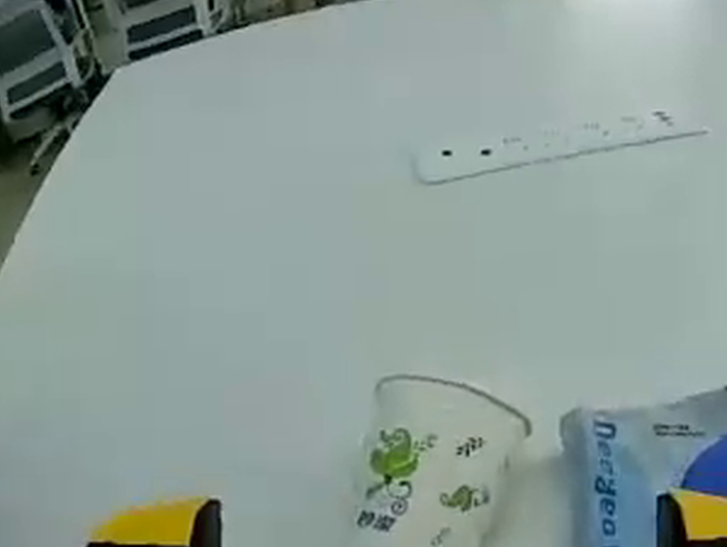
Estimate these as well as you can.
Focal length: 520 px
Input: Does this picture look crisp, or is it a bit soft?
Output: A bit soft and blurry.
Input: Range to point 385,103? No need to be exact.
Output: 52 cm.
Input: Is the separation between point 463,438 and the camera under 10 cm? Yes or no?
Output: No.
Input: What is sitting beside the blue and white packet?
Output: A cup with a green printed design is next to the packet.
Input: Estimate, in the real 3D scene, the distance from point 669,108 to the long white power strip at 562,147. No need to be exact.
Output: 16 cm.
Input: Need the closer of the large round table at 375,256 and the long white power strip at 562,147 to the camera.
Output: The large round table.
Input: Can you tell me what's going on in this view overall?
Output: The camera looks over a white tabletop with a decorated cup and a blue and white packet near the bottom and a long white strip farther back. Two yellow and black gripper tips show at the bottom, and some chairs or similar furniture stand in the background at the upper left.
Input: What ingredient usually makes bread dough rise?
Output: Yeast.
